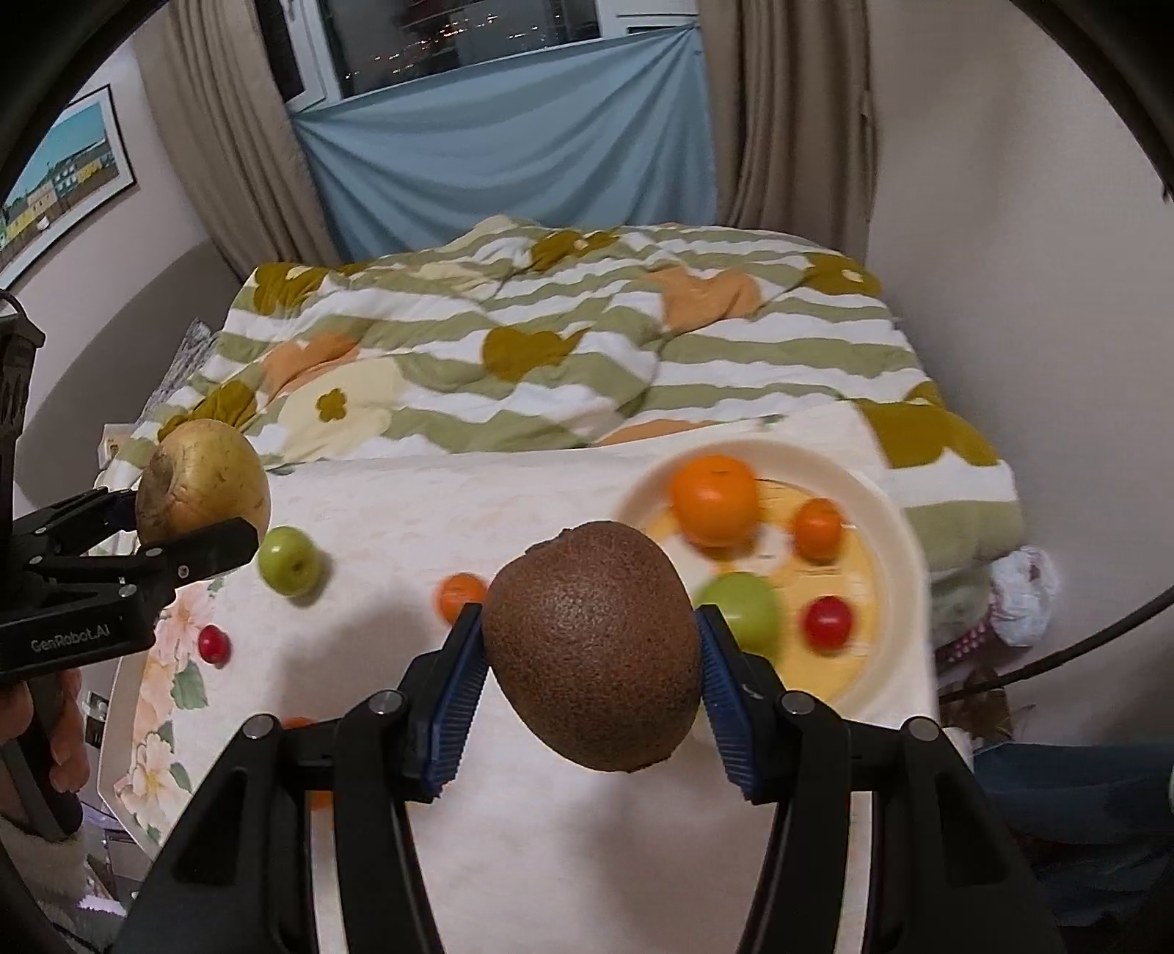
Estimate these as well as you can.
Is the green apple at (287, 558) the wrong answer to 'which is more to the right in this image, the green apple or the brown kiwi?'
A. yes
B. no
A.
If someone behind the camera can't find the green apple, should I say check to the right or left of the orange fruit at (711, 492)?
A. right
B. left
B.
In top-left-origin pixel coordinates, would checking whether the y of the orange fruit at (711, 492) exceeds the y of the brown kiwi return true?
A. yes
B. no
B.
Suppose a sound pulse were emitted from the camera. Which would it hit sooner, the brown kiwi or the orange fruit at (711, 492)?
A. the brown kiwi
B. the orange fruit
A.
